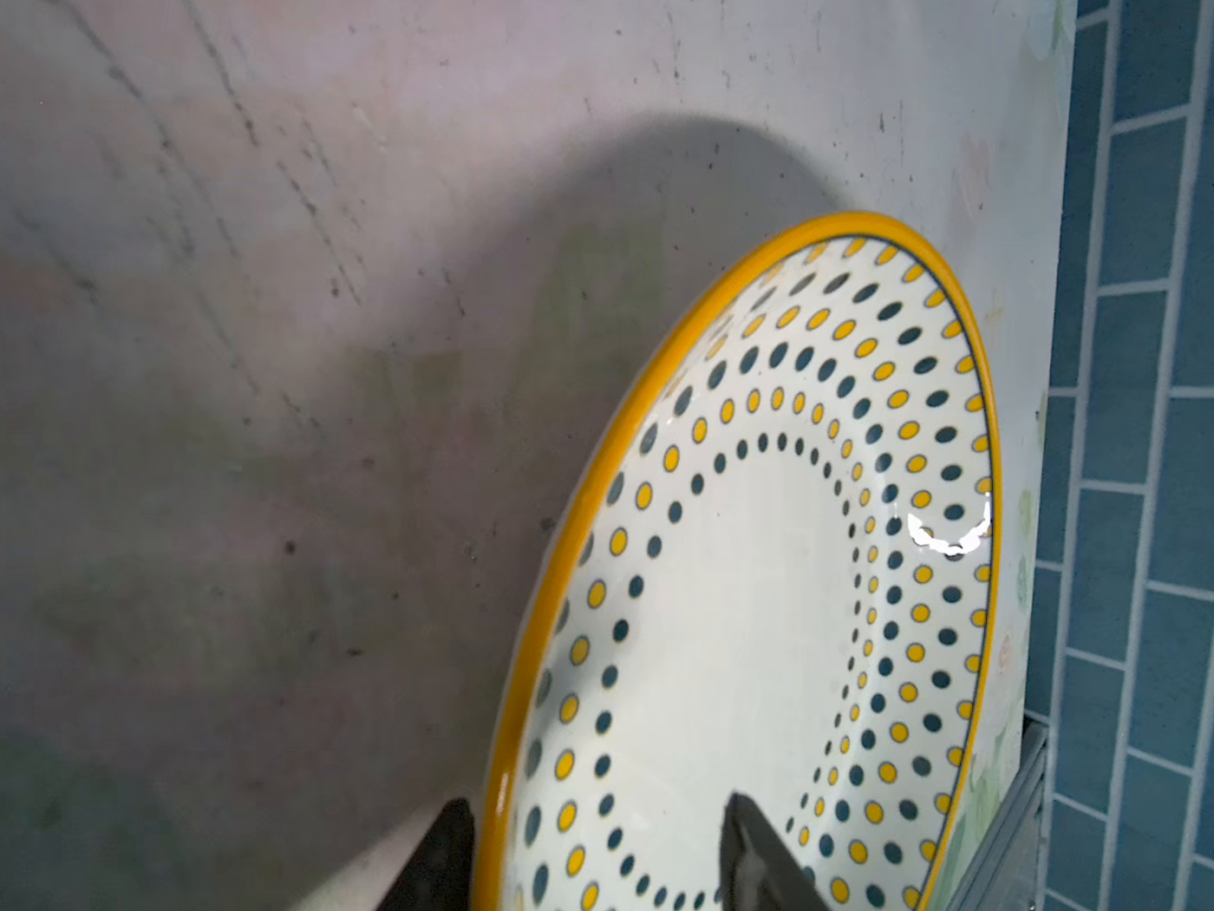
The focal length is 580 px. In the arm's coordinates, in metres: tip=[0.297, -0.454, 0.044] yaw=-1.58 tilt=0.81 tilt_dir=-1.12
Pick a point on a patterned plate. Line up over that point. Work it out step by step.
Patterned plate: at (752, 645)
Spot straight below the gripper: (527, 752)
Offset right in the picture ≈ 0.080 m
Offset up in the picture ≈ -0.005 m (measured in the arm's xy plane; from this camera angle, the point appears above the landing spot)
Picture right, in the arm's axes = (cos(yaw), sin(yaw)) = (cos(-1.58), sin(-1.58)) = (-0.009, -1.000)
Picture up, in the arm's axes = (-sin(yaw), cos(yaw)) = (1.000, -0.009)
Move = offset right × picture right + offset up × picture up = 0.080 × (-0.009, -1.000) + (-0.005) × (1.000, -0.009) = (-0.006, -0.080) m
Goal = tip + move = (0.297, -0.454) + (-0.006, -0.080) = (0.291, -0.534) m
Distance to move = √((-0.006)² + (-0.080)²) = 0.080 m
Lined up to begin with (within 0.02 m)? 0.080 ≥ 0.02, so no
